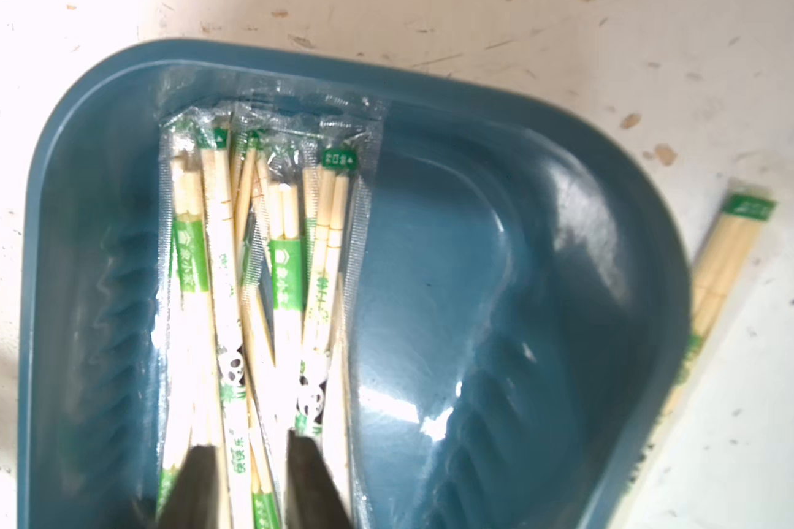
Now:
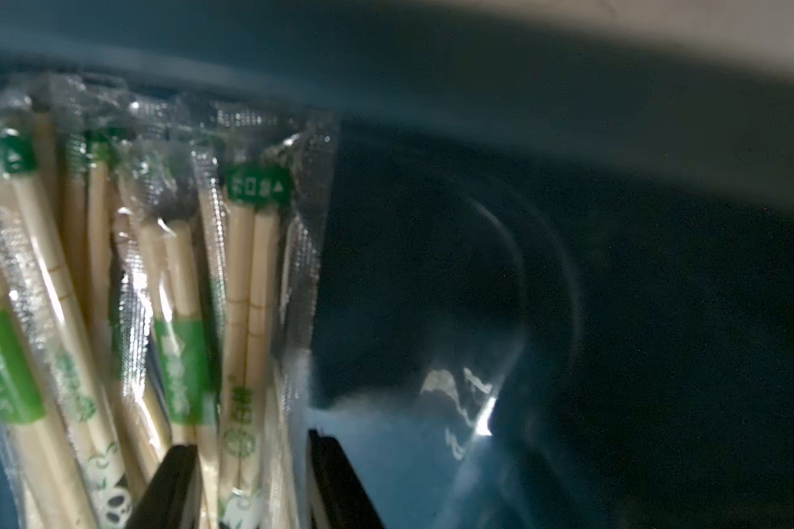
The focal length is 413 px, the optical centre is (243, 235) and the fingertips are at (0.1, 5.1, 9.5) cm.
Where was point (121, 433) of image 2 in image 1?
[242, 316]
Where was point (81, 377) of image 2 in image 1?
[229, 270]
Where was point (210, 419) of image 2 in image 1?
[298, 305]
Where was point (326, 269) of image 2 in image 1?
[373, 217]
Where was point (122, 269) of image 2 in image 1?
[255, 207]
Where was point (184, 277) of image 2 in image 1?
[291, 214]
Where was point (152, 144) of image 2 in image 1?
[280, 139]
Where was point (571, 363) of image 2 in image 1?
[523, 277]
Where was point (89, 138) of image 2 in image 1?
[249, 135]
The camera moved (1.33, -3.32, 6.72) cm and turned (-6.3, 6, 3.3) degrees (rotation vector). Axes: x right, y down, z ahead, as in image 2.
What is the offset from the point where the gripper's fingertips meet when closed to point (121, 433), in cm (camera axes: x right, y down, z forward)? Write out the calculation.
Match in image 1: (242, 316)
Lens distortion: small
Corrected for the turn = (242, 316) rotated by (6.3, -6, -3.3) degrees = (202, 271)
Disparity in y = 271 - 433 = -162 px
Pixels from centre = 271 - 235 = 36 px
Depth = (focal length * move down - pixels from centre * move ahead) / disparity = (413 * (-3.32) - 36 * 6.72) / (-162) = (-1371.16 - 241.92) / (-162) = -1613.08 / (-162) = 10.0 cm
Right of the camera ~ -3.0 cm
Down from the camera ~ 4.4 cm
From the fingertips = (right, down, depth) - fingertips = (-3.0, 4.4, 10.0) - (0.1, 5.1, 9.5) = (-3.1, -0.7, 0.5) cm
Is that point where the fingertips would close? maybe
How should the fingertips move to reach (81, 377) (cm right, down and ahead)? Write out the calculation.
Match in image 1: (229, 270)
Lens distortion: small
Corrected for the turn = (229, 270) rotated by (6.3, -6, -3.3) degrees = (186, 227)
Disparity in y = 227 - 377 = -150 px
Pixels from centre = 227 - 235 = -8 px
Depth = (focal length * move down - pixels from centre * move ahead) / disparity = (413 * (-3.32) - (-8) * 6.72) / (-150) = (-1371.16 - (-53.76)) / (-150) = -1317.4 / (-150) = 8.8 cm
Right of the camera ~ -3.5 cm
Down from the camera ~ 2.8 cm
From the fingertips = (right, down, depth) - fingertips = (-3.5, 2.8, 8.8) - (0.1, 5.1, 9.5) = (-3.6, -2.3, -0.7) cm
Is that point where the fingertips would close? no
